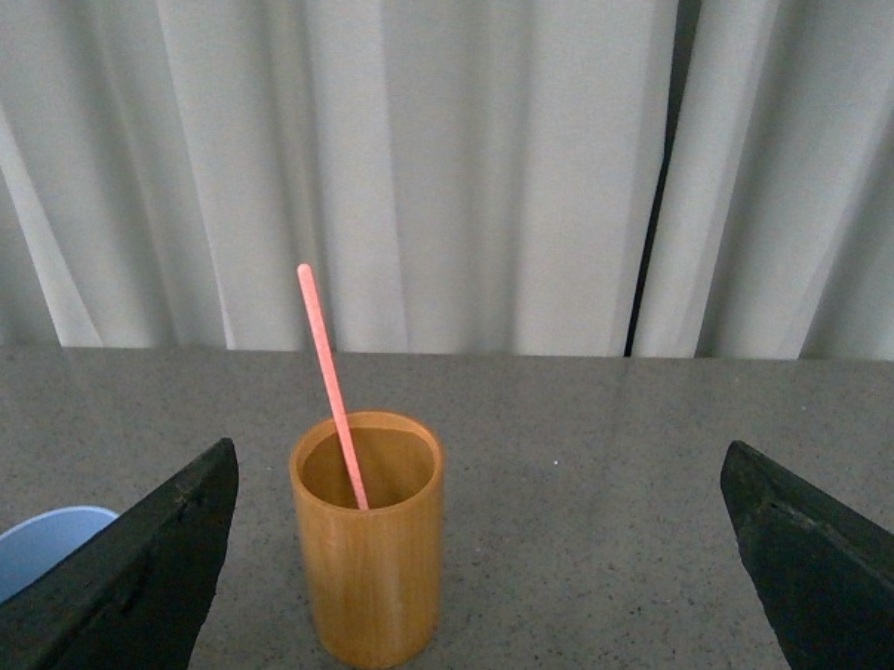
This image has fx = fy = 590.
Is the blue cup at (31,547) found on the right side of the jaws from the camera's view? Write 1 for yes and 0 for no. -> 0
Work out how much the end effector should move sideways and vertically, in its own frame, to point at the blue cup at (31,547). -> left by 21.0 centimeters, down by 18.2 centimeters
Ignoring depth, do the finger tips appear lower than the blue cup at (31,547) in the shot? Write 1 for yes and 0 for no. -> 0
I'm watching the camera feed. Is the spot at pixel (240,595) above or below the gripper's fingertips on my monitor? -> below
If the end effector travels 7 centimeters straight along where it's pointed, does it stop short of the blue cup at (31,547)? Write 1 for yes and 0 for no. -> 1
